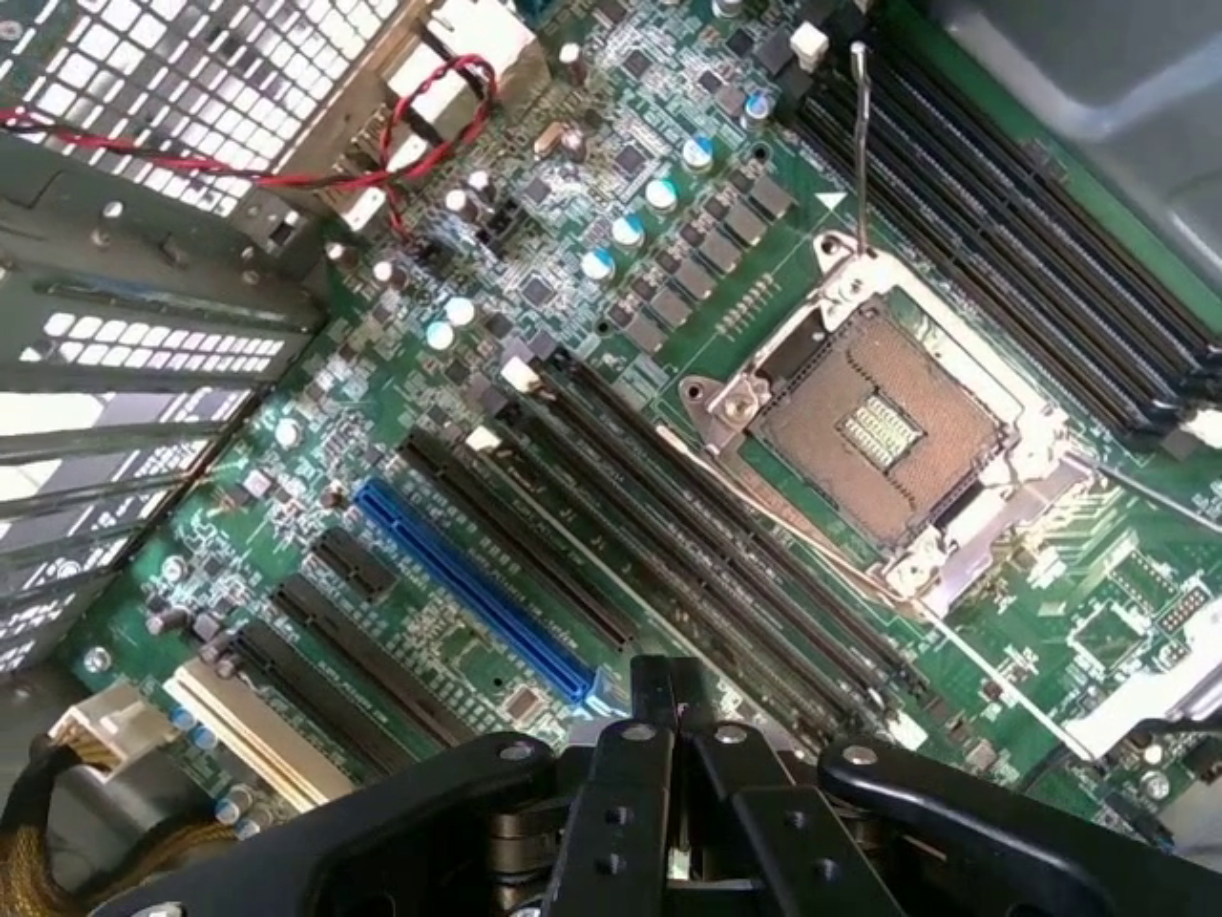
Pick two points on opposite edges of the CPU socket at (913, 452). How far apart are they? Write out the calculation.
Physical span ≈ 8.5 cm
Opposite edges: (779, 326), (1000, 535)
Span in pixels = √((1000 - 779)² + (535 - 326)²) = 304 px
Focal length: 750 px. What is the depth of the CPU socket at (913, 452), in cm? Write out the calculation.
Distance from the camera = focal length · physical span / span in pixels = 750 · 8.5 / 304 = 21.0 cm
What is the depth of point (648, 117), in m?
0.21
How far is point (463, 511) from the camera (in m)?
0.22
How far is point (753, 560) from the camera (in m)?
0.23
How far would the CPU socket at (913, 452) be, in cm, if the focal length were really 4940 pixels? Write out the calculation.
Distance from the camera = focal length · physical span / span in pixels = 4940 · 8.5 / 304 = 138.1 cm
